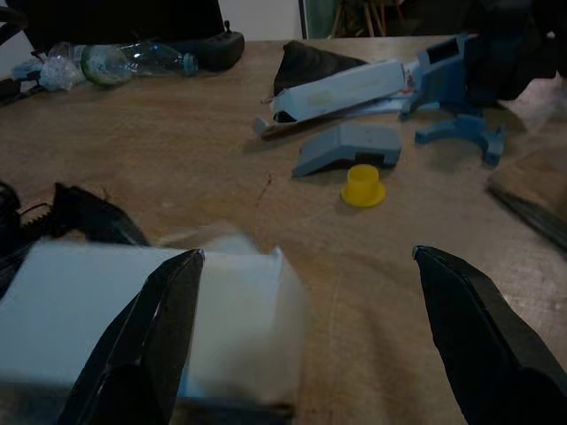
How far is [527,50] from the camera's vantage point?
9.30 inches

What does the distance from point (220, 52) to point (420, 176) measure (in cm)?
34.7

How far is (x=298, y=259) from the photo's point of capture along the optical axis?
20.8 cm

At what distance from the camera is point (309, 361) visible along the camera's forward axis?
158 millimetres

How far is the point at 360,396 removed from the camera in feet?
0.47

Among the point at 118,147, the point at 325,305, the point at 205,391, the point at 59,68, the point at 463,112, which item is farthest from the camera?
the point at 59,68

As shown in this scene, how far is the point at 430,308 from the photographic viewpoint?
0.312 feet

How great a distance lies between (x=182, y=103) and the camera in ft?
1.47

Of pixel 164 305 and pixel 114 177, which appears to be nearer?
pixel 164 305

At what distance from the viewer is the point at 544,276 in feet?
0.56

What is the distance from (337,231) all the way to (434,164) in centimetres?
9.5

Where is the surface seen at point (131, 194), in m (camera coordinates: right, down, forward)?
(-0.129, -0.012, 0.298)

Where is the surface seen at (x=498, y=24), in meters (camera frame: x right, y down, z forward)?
(0.140, -0.121, 0.233)

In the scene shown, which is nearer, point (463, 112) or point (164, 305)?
point (164, 305)

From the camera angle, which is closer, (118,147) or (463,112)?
(463,112)

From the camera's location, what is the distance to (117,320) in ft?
0.24

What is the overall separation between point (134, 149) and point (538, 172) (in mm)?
351

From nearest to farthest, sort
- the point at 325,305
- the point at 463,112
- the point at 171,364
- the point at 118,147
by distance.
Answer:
the point at 171,364 → the point at 325,305 → the point at 463,112 → the point at 118,147

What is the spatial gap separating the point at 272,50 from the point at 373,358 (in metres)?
0.51

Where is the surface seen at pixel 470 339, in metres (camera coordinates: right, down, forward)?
(0.039, 0.028, 0.075)

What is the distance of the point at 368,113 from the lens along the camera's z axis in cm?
32.7

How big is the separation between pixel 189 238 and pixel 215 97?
25.6cm
